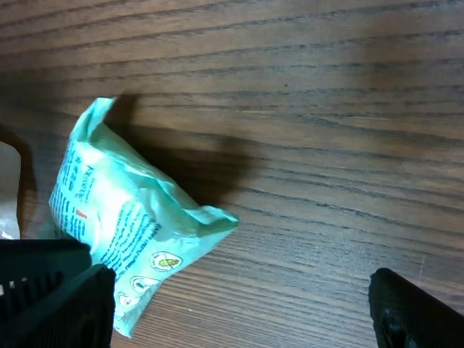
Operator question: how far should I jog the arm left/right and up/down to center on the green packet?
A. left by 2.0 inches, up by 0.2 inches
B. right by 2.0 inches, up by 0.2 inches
A
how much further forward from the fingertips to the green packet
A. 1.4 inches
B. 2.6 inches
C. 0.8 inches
A
